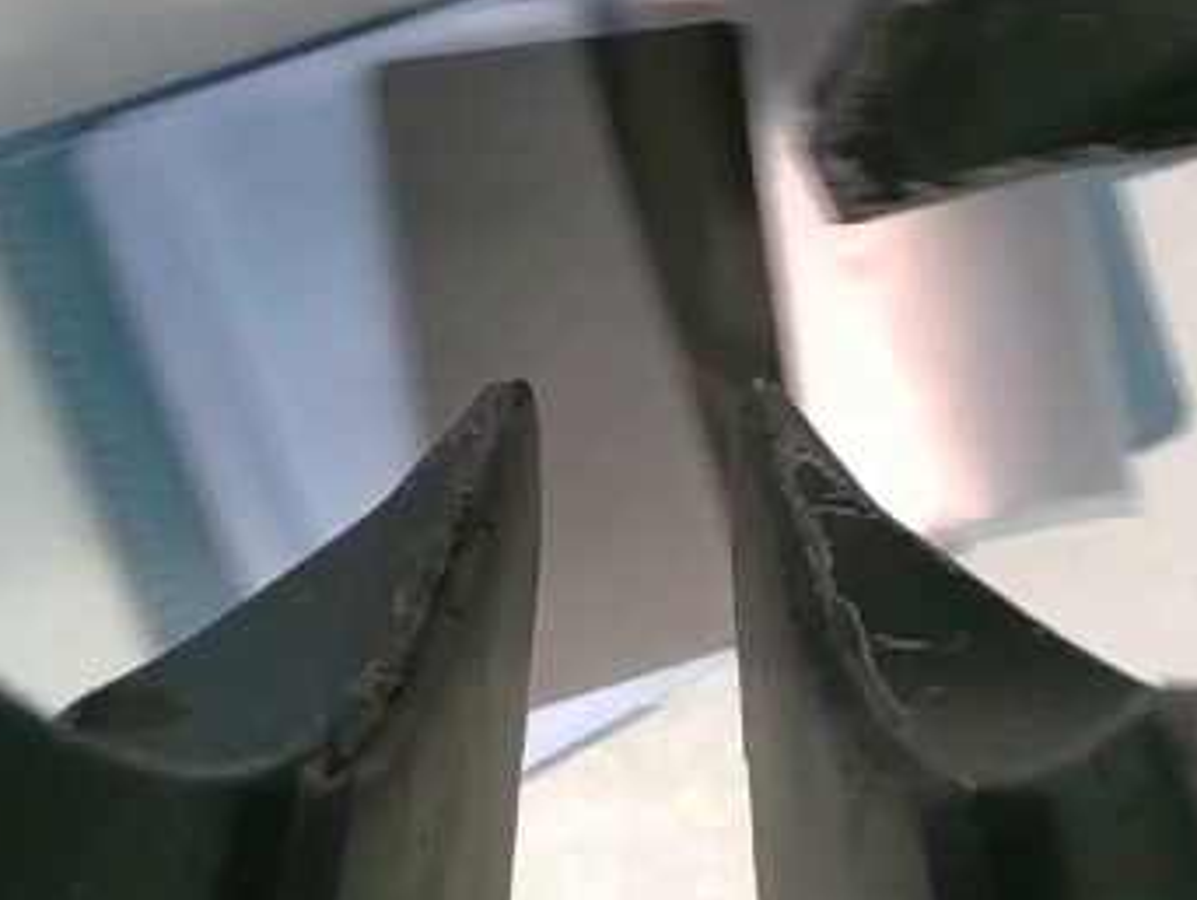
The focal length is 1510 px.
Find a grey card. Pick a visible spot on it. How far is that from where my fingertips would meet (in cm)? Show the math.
Where the fingertips would meet: at (632, 424), depth ≈ 14.9 cm
Grey card: at (505, 222), depth ≈ 19.2 cm
Forward = object depth - fingertip depth = 19.2 - 14.9 = 4.3 cm
Right of the fingertips ≈ -1.7 cm
Down from the fingertips ≈ -2.0 cm
Total distance = √(forward² + right² + down²) = √(4.3² + (-1.7)² + (-2.0)²) = 5.0 cm
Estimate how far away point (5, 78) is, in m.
0.182
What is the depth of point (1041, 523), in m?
0.243
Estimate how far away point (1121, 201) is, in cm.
25.0
